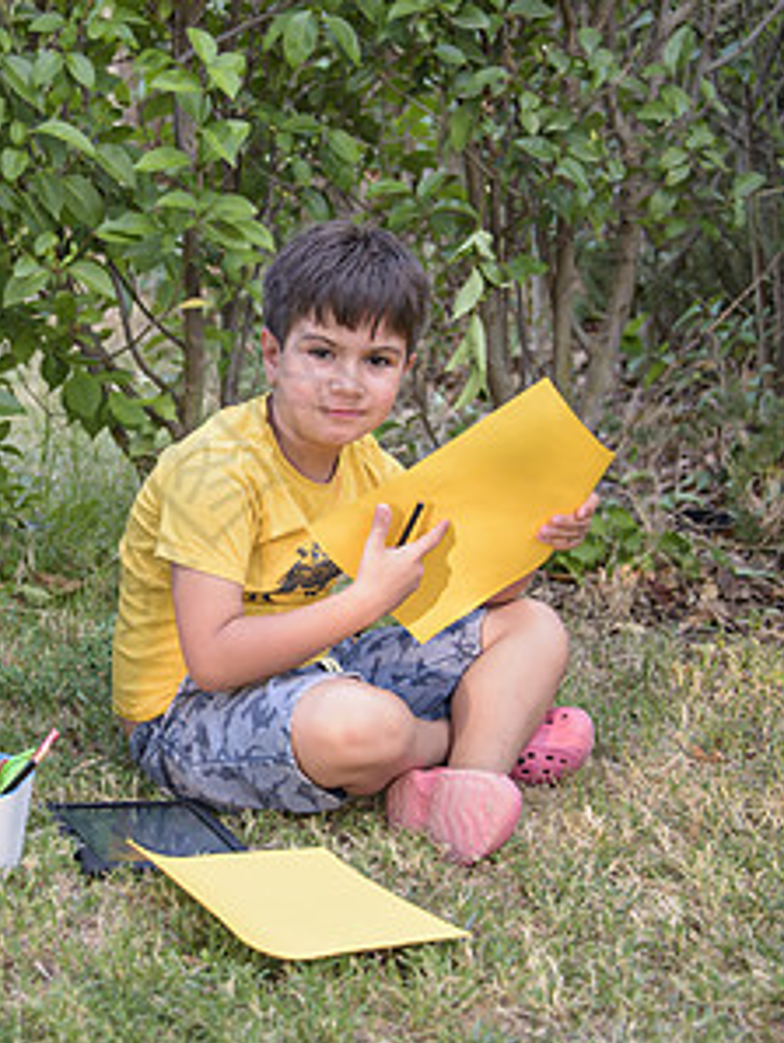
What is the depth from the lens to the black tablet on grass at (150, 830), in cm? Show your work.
Edge pixels: (73, 853), (246, 846)
Actual size across the view ≈ 25.9 cm
Size in pixels = √((246 − 73)² + (853 − 846)²) = 173 px
Focal length ≈ 1540 px
Distance from the camera = focal length × actual size ÷ size in pixels = 1540 × 25.9 ÷ 173 = 230.6 cm
